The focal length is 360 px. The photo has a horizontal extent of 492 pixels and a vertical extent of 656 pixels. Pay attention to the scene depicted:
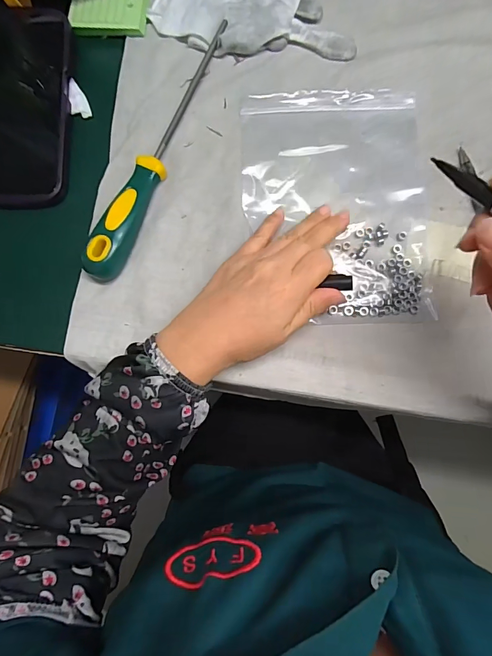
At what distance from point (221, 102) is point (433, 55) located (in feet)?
0.623

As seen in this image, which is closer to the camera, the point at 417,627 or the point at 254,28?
the point at 417,627

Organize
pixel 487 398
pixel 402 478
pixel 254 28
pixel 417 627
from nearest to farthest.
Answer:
pixel 417 627, pixel 487 398, pixel 254 28, pixel 402 478

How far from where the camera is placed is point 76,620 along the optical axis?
0.649 ft

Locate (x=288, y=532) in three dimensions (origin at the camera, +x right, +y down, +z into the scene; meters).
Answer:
(0.025, 0.119, 0.211)

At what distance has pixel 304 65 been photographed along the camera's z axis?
31.9cm

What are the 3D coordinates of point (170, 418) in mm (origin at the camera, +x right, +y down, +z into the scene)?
(-50, 60, 238)

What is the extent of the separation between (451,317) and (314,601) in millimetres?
217

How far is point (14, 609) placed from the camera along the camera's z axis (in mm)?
187

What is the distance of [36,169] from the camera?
35.5 centimetres

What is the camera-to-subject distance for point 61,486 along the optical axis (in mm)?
229

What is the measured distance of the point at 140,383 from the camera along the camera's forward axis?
23.4 centimetres

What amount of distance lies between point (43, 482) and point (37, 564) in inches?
1.81

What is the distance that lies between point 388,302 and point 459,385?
8.4cm

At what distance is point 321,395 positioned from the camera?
28.5 cm

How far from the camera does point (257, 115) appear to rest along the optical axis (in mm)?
315

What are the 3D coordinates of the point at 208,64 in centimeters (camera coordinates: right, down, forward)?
(-3.3, -23.4, 32.3)

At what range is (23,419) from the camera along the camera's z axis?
1.922 ft

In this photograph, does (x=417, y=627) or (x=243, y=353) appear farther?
(x=243, y=353)

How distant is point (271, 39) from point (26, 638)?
439mm

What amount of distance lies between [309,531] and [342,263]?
0.631 feet

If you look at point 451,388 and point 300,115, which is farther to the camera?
point 300,115

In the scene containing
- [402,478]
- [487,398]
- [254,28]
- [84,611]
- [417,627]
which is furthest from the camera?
[402,478]
